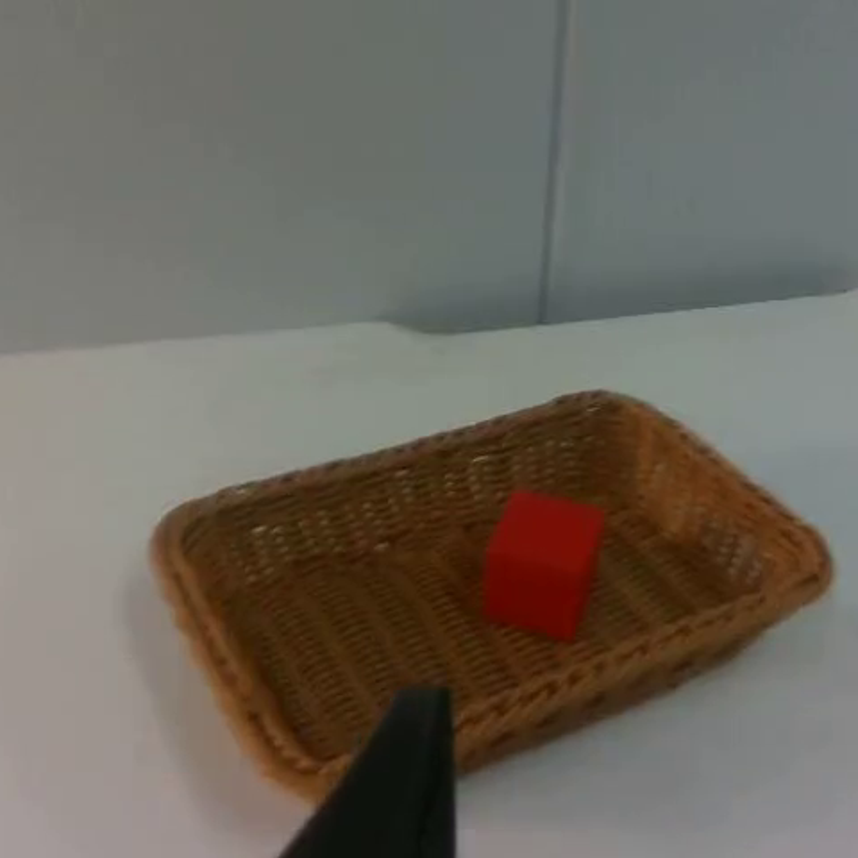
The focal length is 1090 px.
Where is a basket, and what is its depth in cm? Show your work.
Location: (385, 469)
Opposite edges: (202, 669), (788, 509)
Size in pixels = √((788 - 202)² + (669 - 509)²) = 607 px
Real size ≈ 30.1 cm
Distance from the camera = focal length × real size / size in pixels = 1090 × 30.1 / 607 = 54.1 cm
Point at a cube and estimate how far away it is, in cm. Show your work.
Location: (544, 565)
Opposite edges: (526, 630), (553, 497)
Size in pixels = √((553 - 526)² + (630 - 497)²) = 136 px
Real size ≈ 6.8 cm
Distance from the camera = focal length × real size / size in pixels = 1090 × 6.8 / 136 = 54.5 cm
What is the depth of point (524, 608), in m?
0.543
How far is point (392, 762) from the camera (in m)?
0.126
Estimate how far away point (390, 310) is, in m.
0.819
